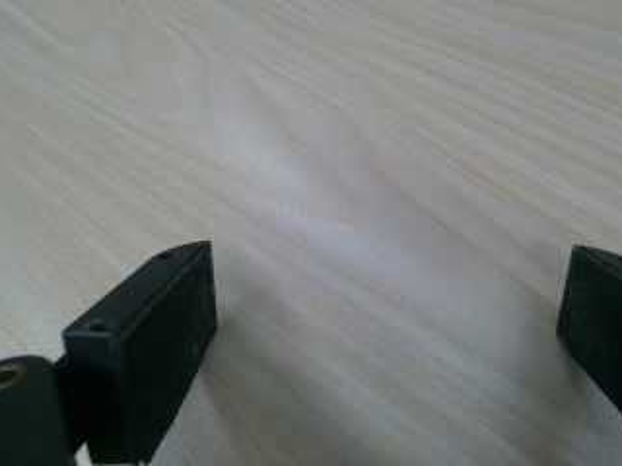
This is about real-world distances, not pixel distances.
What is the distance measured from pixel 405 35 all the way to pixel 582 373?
0.405ft

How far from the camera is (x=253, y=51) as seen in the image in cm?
15.2

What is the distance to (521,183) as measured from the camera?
0.118m

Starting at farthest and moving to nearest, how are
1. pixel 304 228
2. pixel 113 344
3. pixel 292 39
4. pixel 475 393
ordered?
pixel 292 39, pixel 304 228, pixel 475 393, pixel 113 344

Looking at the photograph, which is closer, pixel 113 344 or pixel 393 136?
pixel 113 344

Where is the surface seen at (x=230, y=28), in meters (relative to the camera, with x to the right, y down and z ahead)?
(-0.029, -0.076, 0.159)

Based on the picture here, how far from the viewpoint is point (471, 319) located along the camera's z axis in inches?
3.96

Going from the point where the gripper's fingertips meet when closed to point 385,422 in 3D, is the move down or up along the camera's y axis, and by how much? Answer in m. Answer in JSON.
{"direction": "down", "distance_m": 0.035}

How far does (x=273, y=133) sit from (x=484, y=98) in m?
0.070

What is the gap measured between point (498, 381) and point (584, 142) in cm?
8.0

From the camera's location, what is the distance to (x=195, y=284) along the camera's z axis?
0.251 feet

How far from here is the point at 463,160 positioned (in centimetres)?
12.3

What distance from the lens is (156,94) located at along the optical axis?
144 millimetres

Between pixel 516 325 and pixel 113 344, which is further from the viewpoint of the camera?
pixel 516 325

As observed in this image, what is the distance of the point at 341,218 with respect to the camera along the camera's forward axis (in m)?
0.117

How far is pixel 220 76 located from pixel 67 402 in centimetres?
11.6

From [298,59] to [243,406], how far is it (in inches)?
4.47

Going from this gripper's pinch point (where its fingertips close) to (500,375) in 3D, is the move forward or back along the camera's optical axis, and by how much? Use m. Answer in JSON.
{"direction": "back", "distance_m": 0.018}

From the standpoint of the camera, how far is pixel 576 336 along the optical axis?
84 mm

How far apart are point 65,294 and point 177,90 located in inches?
2.88

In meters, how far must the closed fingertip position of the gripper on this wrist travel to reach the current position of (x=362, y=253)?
0.004

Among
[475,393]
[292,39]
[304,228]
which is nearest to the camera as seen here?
[475,393]

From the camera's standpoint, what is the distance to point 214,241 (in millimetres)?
116

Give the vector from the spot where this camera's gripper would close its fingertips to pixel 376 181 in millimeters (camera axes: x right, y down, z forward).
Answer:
(1, -21, 10)

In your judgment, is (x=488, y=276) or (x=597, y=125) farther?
(x=597, y=125)

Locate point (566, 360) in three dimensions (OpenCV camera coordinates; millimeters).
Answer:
(60, 30, 94)

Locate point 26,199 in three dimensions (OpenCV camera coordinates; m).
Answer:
(-0.081, -0.010, 0.126)
